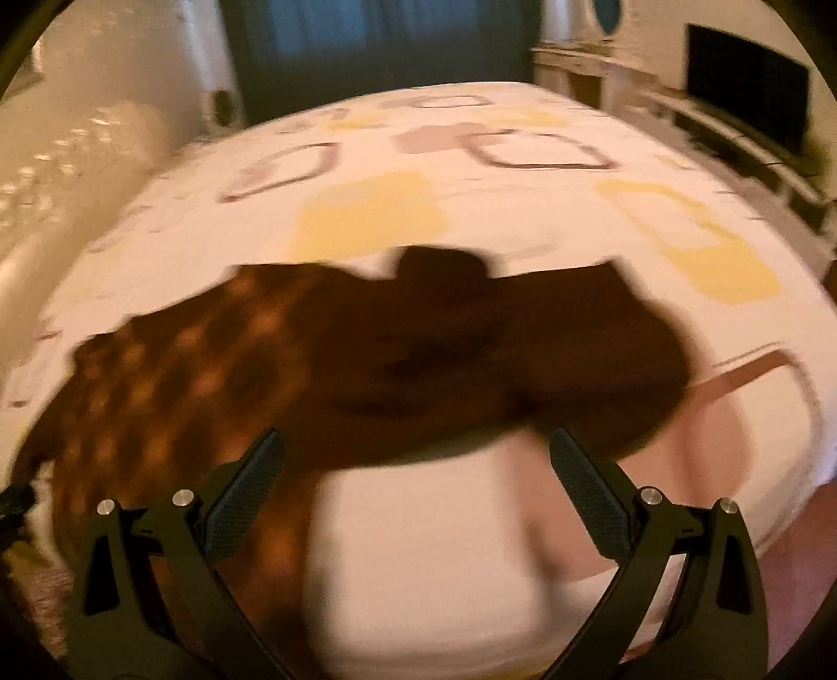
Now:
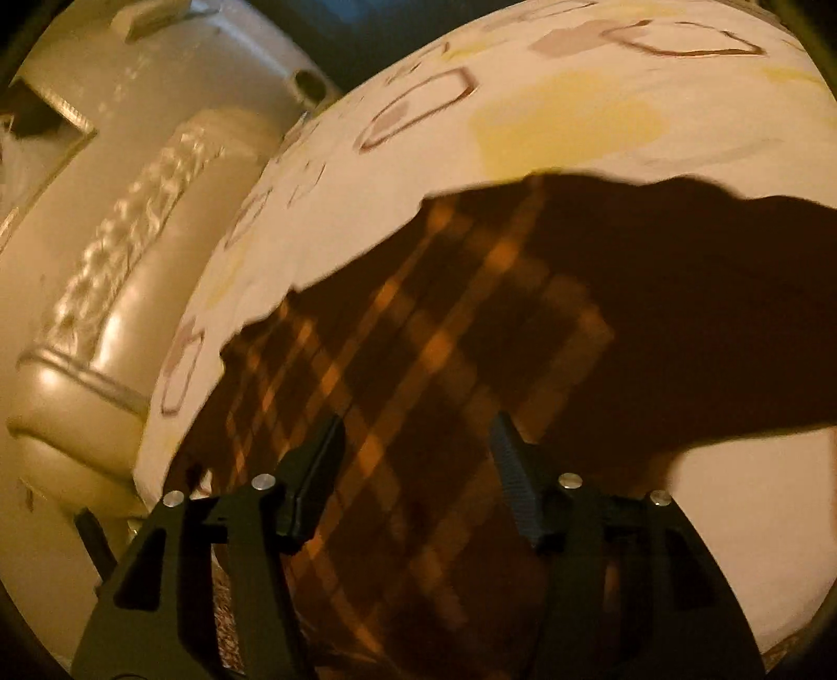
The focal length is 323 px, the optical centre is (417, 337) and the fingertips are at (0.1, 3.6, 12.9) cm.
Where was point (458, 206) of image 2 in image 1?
[258, 276]
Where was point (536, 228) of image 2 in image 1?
[297, 304]
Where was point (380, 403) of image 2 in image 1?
[169, 417]
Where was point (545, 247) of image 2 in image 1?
[296, 319]
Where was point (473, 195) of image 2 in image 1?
[271, 269]
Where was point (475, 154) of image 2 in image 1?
[294, 231]
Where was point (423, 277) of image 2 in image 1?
[220, 326]
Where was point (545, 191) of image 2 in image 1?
[314, 277]
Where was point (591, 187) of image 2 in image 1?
[344, 279]
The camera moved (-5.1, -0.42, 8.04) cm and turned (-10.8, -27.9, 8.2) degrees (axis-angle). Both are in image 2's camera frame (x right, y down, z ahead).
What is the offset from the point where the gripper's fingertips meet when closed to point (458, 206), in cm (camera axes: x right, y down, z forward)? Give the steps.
In image 1: (258, 276)
Lens distortion: too large to triangulate
Depth by eye ≈ 23.1 cm
Right of the camera ≈ 3.1 cm
Down from the camera ≈ -10.0 cm
Offset = (right, down, depth) - fingertips = (3.1, -10.0, 23.1) - (0.1, 3.6, 12.9) = (3.0, -13.6, 10.2) cm
If I closed now, would that point be between the fingertips? no
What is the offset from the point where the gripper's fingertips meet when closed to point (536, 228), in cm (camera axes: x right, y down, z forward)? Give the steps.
In image 1: (297, 304)
Lens distortion: too large to triangulate
Depth by eye ≈ 18.0 cm
Right of the camera ≈ 7.3 cm
Down from the camera ≈ -6.6 cm
Offset = (right, down, depth) - fingertips = (7.3, -6.6, 18.0) - (0.1, 3.6, 12.9) = (7.2, -10.2, 5.1) cm
If I closed now, would that point be between the fingertips? no
